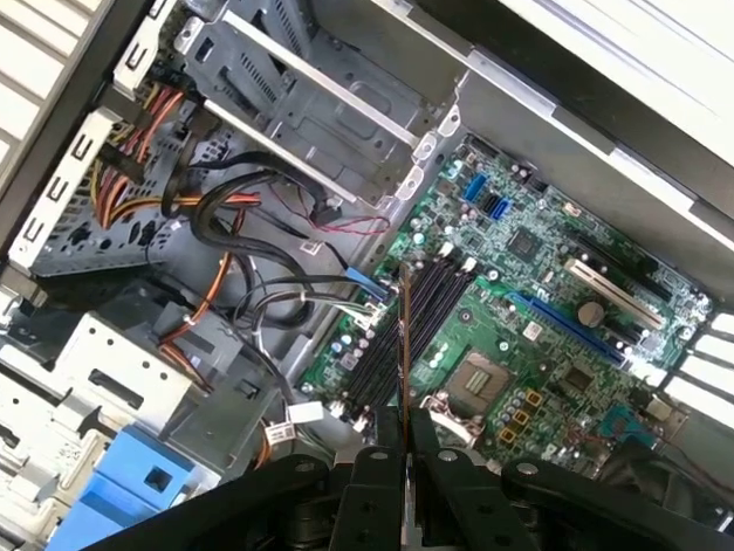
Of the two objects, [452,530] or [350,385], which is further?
[350,385]

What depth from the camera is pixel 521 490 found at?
10.3 cm

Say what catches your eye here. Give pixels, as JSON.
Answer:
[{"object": "ram", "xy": [405, 346]}]

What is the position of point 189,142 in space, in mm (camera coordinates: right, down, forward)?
(-89, -67, 231)

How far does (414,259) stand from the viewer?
0.36 meters

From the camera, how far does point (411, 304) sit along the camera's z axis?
14.04 inches

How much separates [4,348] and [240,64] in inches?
7.49

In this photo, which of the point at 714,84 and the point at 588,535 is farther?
the point at 714,84

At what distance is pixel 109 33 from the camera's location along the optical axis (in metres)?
0.20

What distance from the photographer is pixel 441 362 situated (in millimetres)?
368

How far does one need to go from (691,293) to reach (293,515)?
14.99 inches

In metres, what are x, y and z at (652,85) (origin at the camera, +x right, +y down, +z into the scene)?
(0.228, -0.152, 0.366)

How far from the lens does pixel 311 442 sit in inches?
14.71

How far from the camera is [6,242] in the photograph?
20.9 cm

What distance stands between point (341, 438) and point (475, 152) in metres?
0.25

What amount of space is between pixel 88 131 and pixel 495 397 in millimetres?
323

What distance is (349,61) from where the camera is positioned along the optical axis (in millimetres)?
360

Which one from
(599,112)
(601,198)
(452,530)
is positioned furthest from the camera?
(601,198)
